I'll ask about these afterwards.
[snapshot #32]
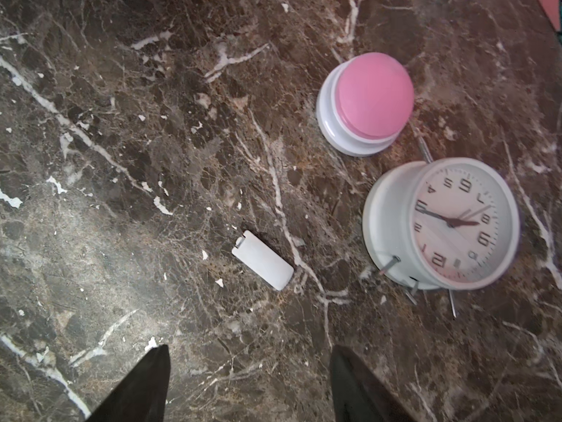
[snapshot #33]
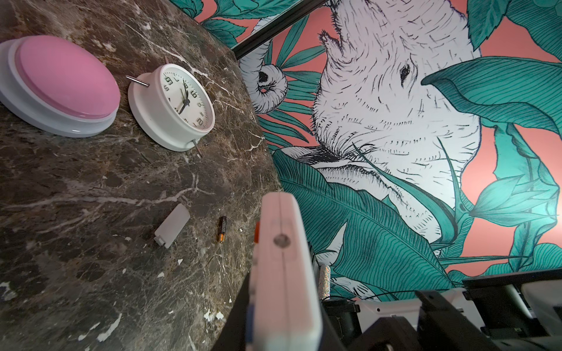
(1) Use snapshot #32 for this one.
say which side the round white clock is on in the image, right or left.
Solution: right
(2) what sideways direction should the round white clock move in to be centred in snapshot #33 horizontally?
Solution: right
